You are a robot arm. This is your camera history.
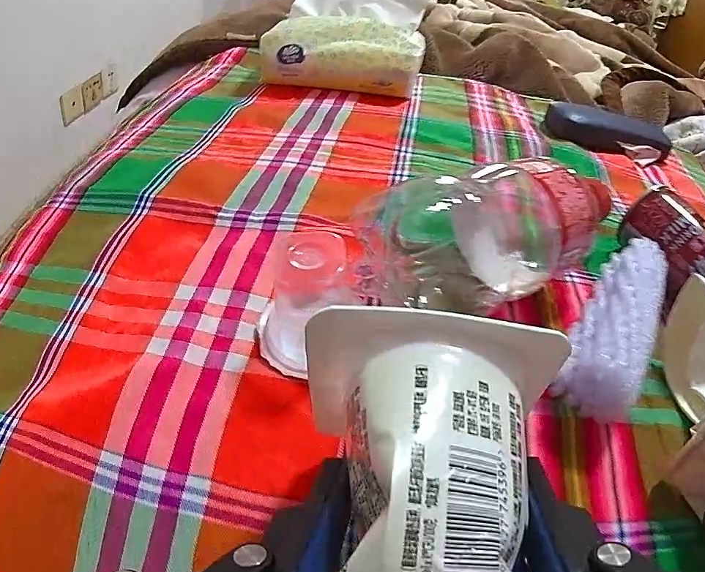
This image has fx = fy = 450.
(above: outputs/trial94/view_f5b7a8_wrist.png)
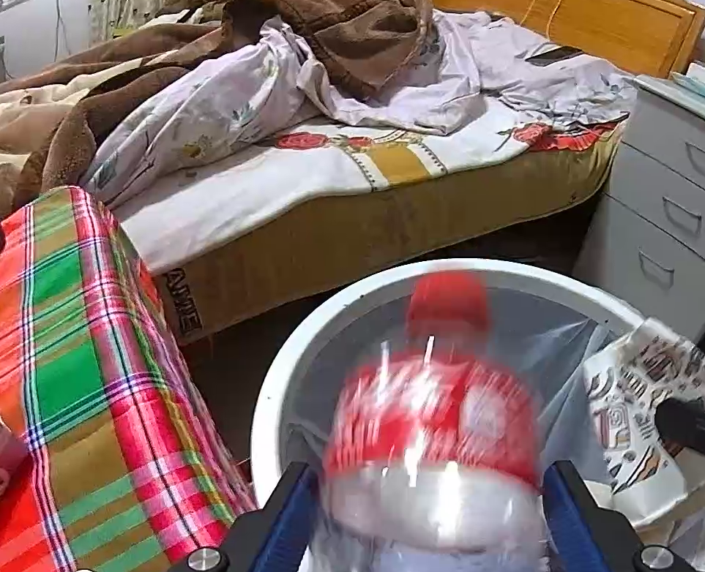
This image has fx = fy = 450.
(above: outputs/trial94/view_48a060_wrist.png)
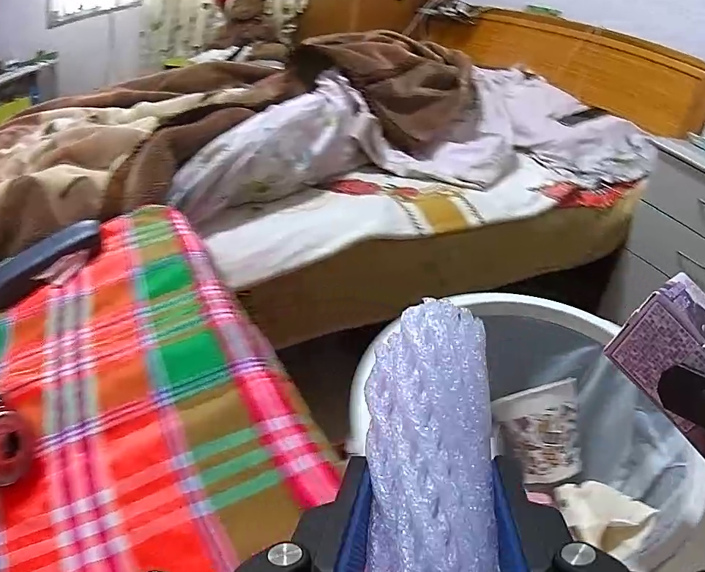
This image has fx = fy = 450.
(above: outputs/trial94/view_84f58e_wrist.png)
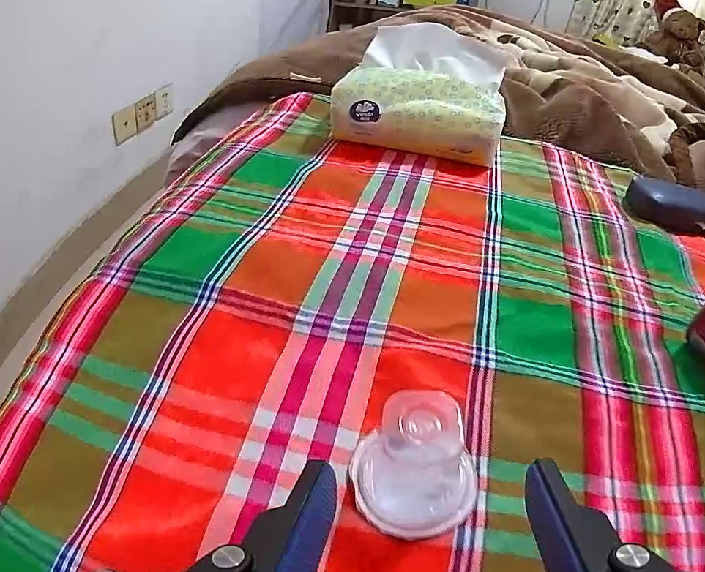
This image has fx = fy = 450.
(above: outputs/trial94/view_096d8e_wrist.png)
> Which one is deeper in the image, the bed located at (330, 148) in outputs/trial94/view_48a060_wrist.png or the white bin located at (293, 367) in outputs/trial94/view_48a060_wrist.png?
It's the bed.
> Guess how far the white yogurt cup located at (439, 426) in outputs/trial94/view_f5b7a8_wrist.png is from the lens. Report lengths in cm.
Maybe 7.8 cm.
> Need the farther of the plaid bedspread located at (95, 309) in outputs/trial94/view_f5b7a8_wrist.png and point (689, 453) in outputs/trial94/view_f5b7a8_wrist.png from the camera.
The more distant is the plaid bedspread located at (95, 309) in outputs/trial94/view_f5b7a8_wrist.png.
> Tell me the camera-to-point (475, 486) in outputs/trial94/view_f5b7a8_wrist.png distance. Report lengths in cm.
Point (475, 486) in outputs/trial94/view_f5b7a8_wrist.png sits about 7.1 cm away.
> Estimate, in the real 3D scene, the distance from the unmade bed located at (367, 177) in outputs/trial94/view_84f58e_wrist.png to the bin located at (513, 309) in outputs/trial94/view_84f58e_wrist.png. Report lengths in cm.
approx 58.8 cm
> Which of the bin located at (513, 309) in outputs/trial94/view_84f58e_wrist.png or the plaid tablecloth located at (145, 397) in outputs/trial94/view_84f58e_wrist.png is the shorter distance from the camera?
It looks like the plaid tablecloth is nearer.
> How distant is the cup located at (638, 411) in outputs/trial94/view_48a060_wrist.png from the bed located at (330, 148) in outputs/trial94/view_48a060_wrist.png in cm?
Estimated: 61.1 cm.
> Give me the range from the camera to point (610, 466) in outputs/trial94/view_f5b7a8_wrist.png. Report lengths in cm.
Maybe 14.0 cm.
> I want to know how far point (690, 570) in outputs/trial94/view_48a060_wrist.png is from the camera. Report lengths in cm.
Looks like 5.2 cm.
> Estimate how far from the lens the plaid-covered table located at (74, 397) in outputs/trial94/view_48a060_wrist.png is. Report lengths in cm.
It's 20.0 cm away.
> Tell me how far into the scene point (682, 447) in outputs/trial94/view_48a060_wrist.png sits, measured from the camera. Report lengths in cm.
Depth: 13.9 cm.
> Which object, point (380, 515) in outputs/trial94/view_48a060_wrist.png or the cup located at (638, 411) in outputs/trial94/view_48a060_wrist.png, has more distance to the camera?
The farther one is the cup located at (638, 411) in outputs/trial94/view_48a060_wrist.png.
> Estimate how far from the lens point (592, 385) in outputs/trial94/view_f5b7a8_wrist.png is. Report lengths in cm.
The depth is 14.0 cm.
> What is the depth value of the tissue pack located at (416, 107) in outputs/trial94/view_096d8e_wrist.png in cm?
32.8 cm.
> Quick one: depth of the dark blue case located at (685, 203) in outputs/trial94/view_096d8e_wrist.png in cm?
It's about 30.3 cm away.
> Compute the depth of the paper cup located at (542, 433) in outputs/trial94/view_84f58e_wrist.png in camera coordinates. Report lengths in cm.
Its depth is about 30.9 cm.
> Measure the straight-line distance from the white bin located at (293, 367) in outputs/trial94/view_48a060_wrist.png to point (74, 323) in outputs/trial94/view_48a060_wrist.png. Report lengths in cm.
Looks like 15.2 cm.
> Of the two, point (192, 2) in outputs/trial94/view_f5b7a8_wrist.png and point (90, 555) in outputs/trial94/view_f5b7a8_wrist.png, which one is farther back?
Point (192, 2) in outputs/trial94/view_f5b7a8_wrist.png is farther.
